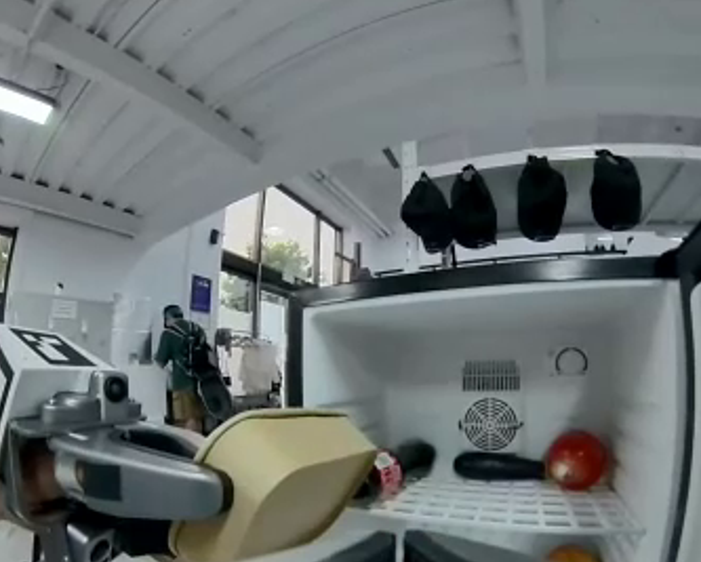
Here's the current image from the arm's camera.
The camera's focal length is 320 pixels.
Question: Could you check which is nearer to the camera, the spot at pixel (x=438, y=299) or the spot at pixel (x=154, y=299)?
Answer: spot at pixel (x=438, y=299)

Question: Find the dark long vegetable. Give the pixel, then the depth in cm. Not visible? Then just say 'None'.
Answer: (x=497, y=464), 37cm

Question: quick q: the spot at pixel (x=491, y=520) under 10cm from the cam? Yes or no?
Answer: no

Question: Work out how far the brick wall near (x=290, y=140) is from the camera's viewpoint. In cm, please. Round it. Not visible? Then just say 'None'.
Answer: None

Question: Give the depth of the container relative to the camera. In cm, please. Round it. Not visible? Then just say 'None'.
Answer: 13

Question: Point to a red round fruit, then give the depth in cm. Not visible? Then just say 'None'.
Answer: (x=579, y=459), 29cm

